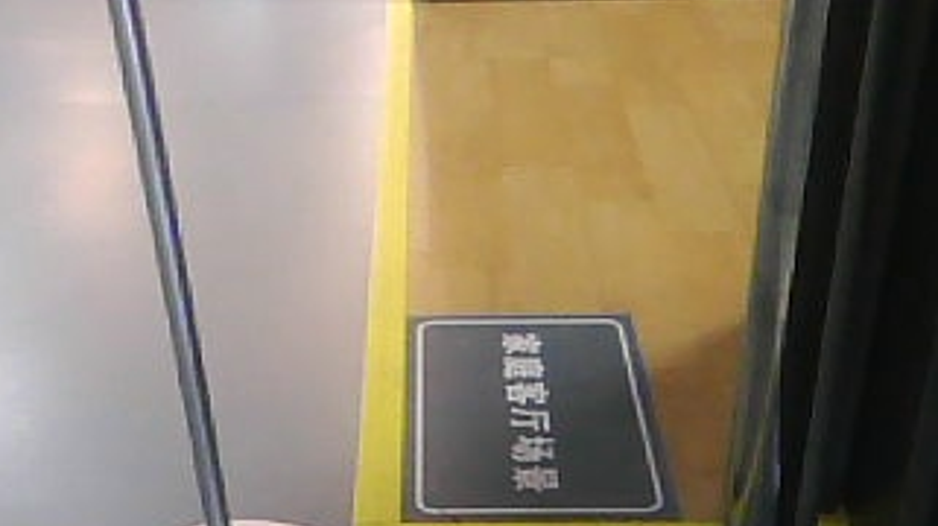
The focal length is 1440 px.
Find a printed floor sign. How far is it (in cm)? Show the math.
Location: (524, 419)
Edges: (413, 417), (650, 417)
Span in the image = 650 − 413 = 237 px
Real span ≈ 29.0 cm
Distance from the camera = focal length × real span ÷ span in the image = 1440 × 29.0 ÷ 237 = 176.2 cm
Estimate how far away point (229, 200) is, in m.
2.35
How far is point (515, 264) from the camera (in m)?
2.12
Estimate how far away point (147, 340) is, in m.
1.97
